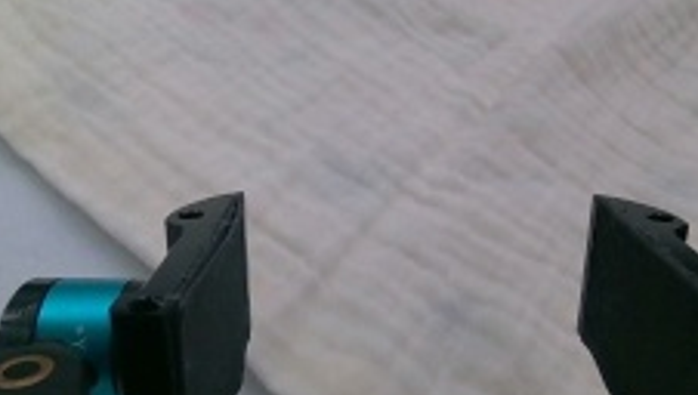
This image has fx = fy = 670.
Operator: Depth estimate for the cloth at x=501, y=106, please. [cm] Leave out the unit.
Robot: 21
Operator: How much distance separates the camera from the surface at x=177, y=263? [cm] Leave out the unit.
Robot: 8
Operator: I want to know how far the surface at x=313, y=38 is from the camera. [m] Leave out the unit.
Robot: 0.21
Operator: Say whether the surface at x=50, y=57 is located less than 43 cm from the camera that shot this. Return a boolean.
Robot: True
